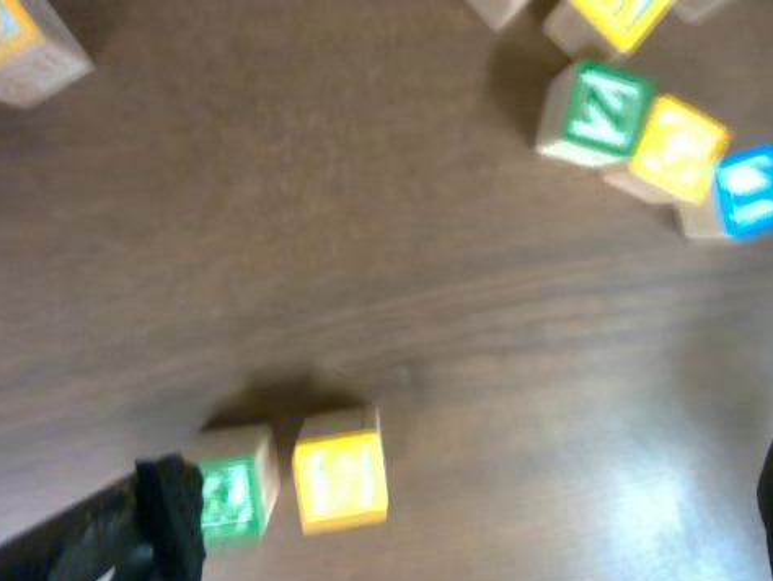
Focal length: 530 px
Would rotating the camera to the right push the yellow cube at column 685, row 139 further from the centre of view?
no

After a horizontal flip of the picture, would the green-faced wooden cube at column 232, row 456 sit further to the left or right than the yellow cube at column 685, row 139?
right

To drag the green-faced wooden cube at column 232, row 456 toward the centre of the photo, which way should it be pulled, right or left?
right

